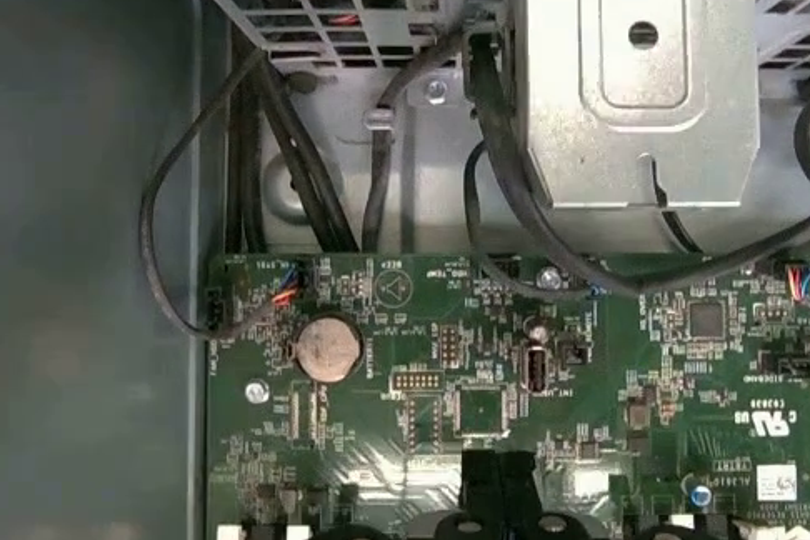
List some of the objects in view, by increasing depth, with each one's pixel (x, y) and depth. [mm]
1. black cable: [430, 59], 199 mm
2. black cable: [487, 264], 207 mm
3. black cable: [280, 112], 221 mm
4. black cable: [670, 219], 222 mm
5. black cable: [317, 214], 225 mm
6. black cable: [234, 234], 226 mm
7. black cable: [252, 219], 229 mm
8. silver metal bracket: [379, 119], 230 mm

